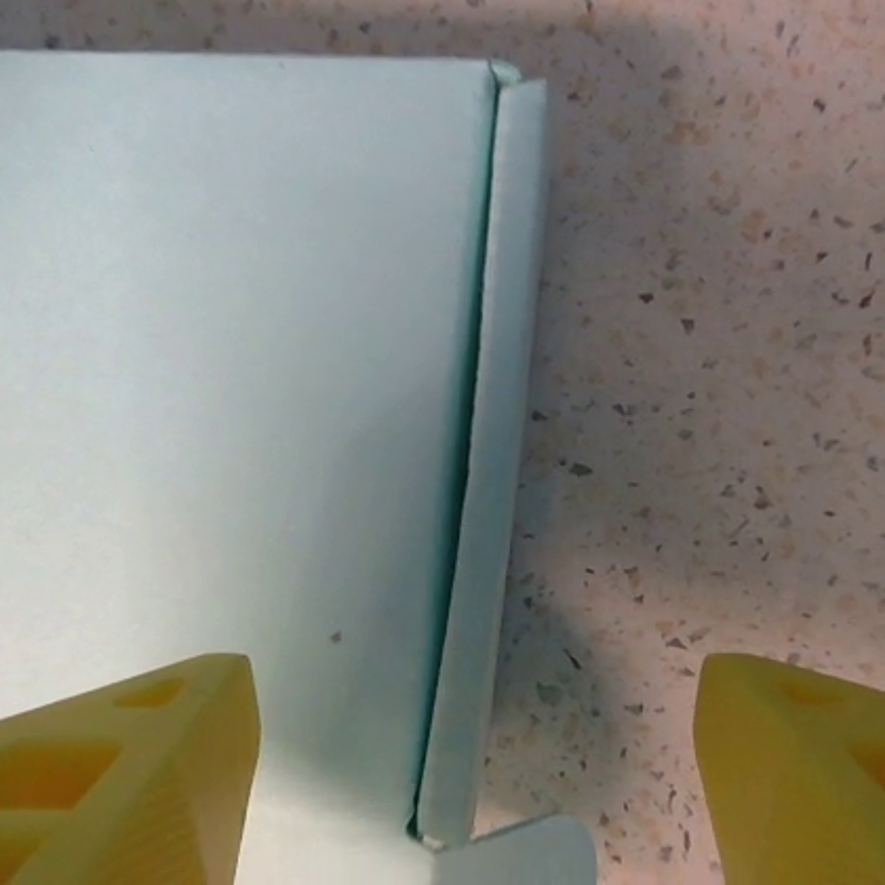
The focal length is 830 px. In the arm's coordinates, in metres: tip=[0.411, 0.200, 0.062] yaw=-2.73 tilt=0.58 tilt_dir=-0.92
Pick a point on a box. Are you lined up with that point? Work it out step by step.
Box: pixel (123, 359)
Spot straight below the gripper: (479, 685)
Gap right in the picture ≈ -0.048 m
Gap up in the picture ≈ 0.041 m
Picture right, in the arm's axes = (cos(yaw), sin(yaw)) = (cos(-2.73), sin(-2.73)) = (-0.916, -0.400)
Picture up, in the arm's axes = (-sin(yaw), cos(yaw)) = (0.400, -0.916)
Move = gap right × picture right + gap up × picture up = -0.048 × (-0.916, -0.400) + 0.041 × (0.400, -0.916) = (0.060, -0.018) m
Goal = tip + move = (0.411, 0.200) + (0.060, -0.018) = (0.471, 0.182) m
Distance to move = √(0.060² + (-0.018)²) = 0.063 m
Lined up (within 0.02 m)? 0.063 ≥ 0.02, so no
